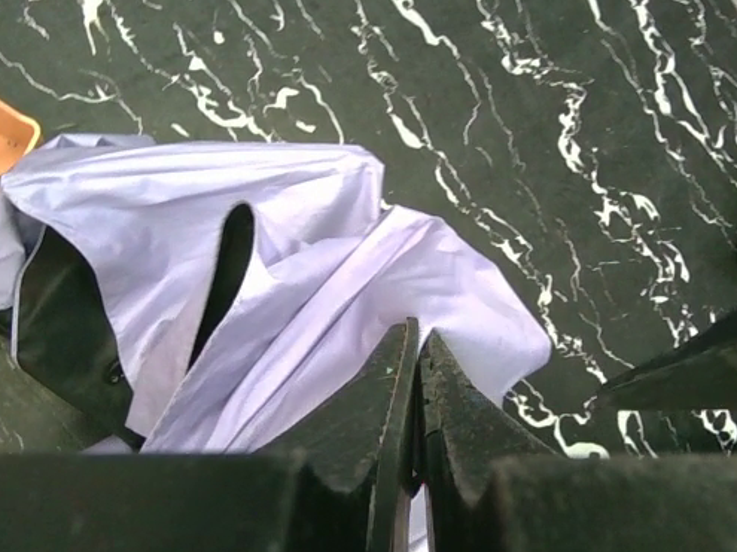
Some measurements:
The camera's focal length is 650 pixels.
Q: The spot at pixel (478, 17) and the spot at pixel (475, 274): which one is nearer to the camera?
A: The spot at pixel (475, 274)
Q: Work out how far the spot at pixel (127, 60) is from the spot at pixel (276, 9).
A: Approximately 9.0 cm
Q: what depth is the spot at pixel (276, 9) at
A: Approximately 37.8 cm
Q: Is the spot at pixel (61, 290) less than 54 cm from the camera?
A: Yes
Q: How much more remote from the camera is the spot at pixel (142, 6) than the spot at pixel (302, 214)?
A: Approximately 8.0 cm
